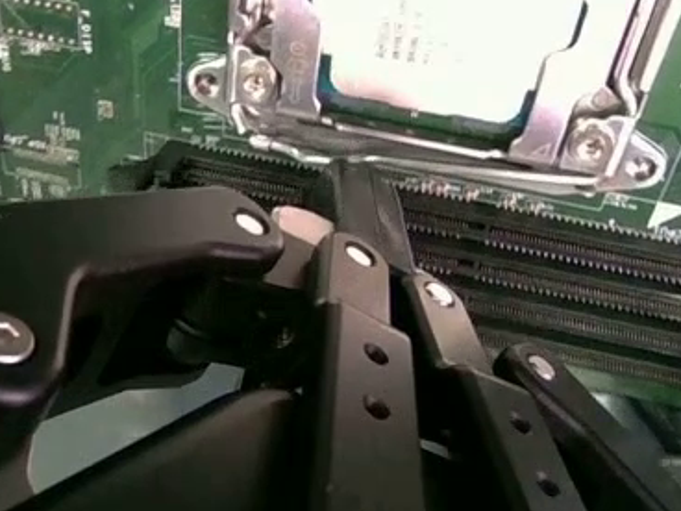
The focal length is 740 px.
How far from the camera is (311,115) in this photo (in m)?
0.157

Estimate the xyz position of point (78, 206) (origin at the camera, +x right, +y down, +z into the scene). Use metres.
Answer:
(-0.035, -0.007, 0.096)

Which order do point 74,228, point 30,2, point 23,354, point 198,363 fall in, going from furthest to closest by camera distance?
point 30,2
point 198,363
point 74,228
point 23,354

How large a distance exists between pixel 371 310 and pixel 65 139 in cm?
10.7

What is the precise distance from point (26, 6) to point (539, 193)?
0.399 ft

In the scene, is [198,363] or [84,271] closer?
[84,271]

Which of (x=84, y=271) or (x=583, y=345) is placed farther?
(x=583, y=345)

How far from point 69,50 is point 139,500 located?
127 mm

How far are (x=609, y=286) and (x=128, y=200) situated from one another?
4.58 inches

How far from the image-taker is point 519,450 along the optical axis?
91 mm

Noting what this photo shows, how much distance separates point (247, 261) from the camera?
4.26 inches

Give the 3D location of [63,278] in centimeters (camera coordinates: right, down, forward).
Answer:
(-3.2, 0.3, 8.3)

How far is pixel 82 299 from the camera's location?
8.6 centimetres

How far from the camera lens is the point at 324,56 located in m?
0.148

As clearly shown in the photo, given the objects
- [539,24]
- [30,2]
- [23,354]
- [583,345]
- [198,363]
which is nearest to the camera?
[23,354]

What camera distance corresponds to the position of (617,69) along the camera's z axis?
14.2 centimetres

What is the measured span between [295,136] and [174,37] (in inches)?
1.33

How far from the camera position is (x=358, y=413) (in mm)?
82

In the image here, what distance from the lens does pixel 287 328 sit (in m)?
0.115

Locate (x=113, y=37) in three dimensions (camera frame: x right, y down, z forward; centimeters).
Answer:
(-5.1, -4.9, 16.1)

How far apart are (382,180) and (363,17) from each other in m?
0.035

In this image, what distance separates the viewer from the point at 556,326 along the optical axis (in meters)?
0.181

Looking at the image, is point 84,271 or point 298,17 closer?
point 84,271
